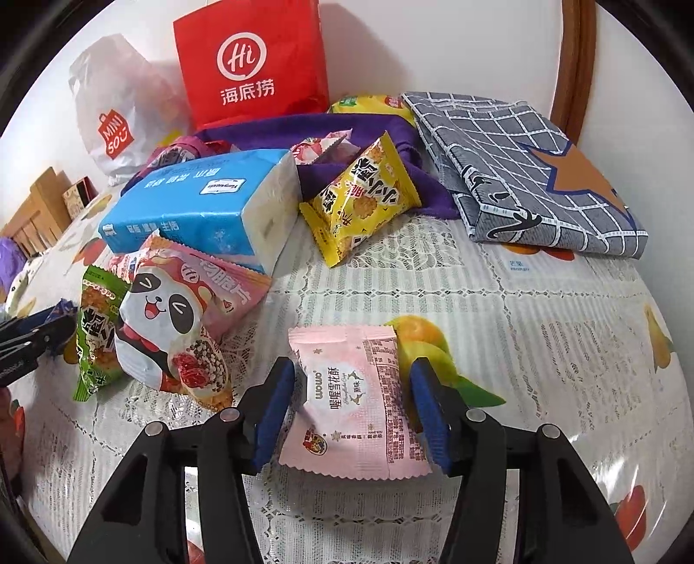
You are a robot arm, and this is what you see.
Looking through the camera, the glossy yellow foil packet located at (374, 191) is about 163 mm away.
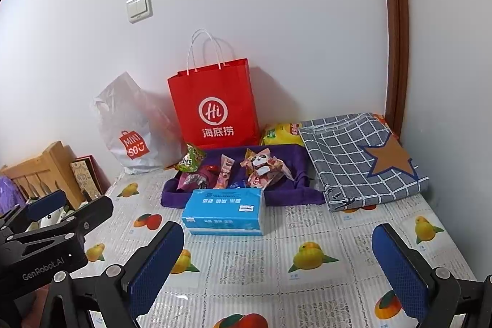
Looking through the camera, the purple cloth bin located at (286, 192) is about 462 mm away.
